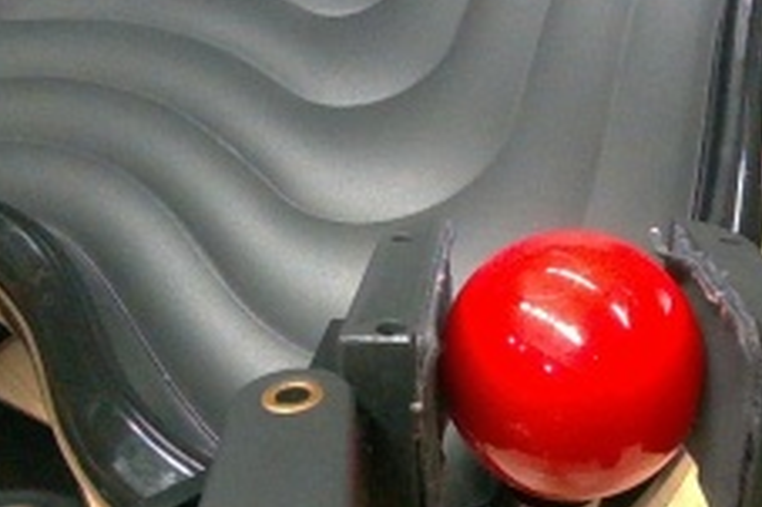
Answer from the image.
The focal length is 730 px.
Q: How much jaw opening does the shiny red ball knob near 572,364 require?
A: ~1.2 inches.
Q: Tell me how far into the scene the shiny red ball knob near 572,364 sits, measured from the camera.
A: ~3.1 inches.
